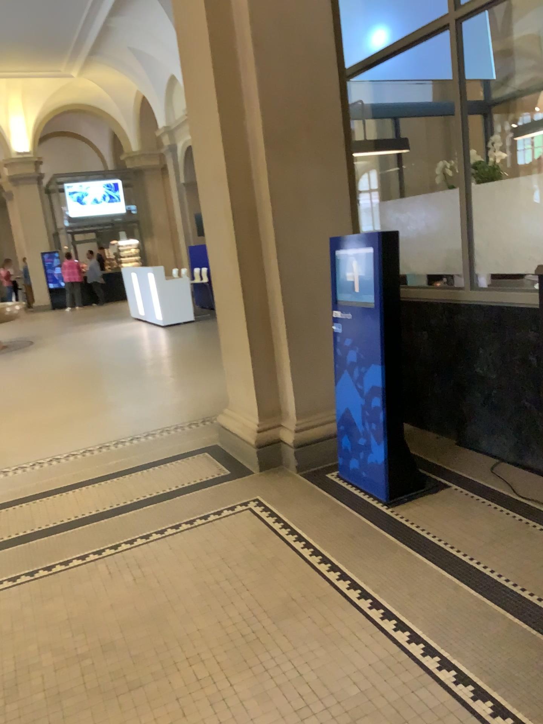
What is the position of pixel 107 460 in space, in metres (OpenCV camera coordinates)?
(-1.18, 0.73, 4.34)

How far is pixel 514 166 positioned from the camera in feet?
12.1

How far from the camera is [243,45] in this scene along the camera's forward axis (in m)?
3.49

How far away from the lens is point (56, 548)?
10.3 ft

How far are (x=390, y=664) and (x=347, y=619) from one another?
28cm

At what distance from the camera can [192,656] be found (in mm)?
2186

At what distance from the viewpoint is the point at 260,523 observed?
124 inches

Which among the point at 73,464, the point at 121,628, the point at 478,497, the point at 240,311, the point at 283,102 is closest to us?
the point at 121,628

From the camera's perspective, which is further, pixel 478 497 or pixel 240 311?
pixel 240 311

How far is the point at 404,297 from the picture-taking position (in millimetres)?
4168

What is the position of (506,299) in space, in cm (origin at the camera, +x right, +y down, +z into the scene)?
(129, -33, 335)

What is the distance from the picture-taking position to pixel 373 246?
3.06 metres

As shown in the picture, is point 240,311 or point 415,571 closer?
point 415,571

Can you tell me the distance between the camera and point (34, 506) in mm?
3691

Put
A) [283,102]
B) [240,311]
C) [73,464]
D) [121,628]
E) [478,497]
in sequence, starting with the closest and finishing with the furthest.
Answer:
[121,628], [478,497], [283,102], [240,311], [73,464]

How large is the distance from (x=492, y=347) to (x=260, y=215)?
5.13 ft

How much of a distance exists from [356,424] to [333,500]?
442 mm

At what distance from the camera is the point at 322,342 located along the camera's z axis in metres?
3.82

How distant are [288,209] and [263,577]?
6.86ft

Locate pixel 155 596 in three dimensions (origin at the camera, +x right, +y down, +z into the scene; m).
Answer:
(-0.50, 1.01, 2.59)

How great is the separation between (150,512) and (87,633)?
1062 mm

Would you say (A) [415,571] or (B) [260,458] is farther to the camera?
(B) [260,458]

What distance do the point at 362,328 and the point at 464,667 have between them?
5.46ft
